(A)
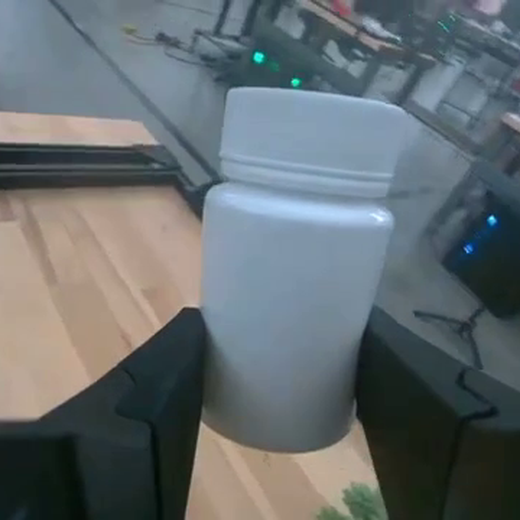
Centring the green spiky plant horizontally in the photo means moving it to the left.
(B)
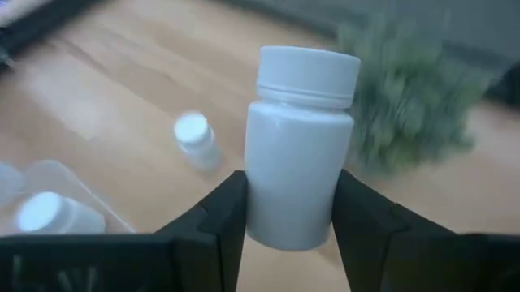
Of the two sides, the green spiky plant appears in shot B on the right.
